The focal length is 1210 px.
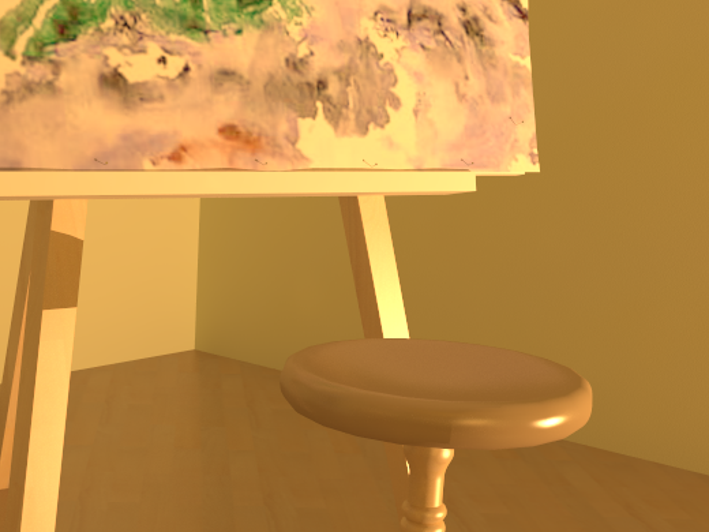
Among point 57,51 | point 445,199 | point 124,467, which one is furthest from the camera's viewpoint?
point 445,199

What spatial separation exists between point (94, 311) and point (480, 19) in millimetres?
1986

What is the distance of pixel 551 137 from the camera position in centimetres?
314

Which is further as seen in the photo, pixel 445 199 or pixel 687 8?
pixel 445 199

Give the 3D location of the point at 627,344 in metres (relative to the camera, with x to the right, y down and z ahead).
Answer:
(0.67, 0.19, 3.05)

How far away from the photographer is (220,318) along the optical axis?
3894 millimetres

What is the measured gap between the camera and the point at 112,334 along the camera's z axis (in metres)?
3.68

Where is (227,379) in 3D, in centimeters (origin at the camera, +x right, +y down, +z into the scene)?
(-38, 34, 358)

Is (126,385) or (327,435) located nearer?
(327,435)

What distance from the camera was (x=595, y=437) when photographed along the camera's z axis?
10.2ft

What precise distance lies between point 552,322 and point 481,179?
0.42 m

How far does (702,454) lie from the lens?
2959 millimetres

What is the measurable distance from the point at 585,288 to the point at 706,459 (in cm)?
50

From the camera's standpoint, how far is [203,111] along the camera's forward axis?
1635mm

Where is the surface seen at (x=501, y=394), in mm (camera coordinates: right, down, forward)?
(159, 142, 1343)

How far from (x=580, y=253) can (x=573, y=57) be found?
0.48 meters

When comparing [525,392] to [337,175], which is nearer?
[525,392]

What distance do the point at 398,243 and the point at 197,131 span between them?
1.86m

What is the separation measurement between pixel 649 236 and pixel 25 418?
187 cm

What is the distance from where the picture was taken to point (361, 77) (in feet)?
5.92

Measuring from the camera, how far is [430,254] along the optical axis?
3.39m

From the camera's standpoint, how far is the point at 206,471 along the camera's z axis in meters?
2.70

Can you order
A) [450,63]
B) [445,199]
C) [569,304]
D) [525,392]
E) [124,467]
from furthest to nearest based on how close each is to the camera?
[445,199], [569,304], [124,467], [450,63], [525,392]
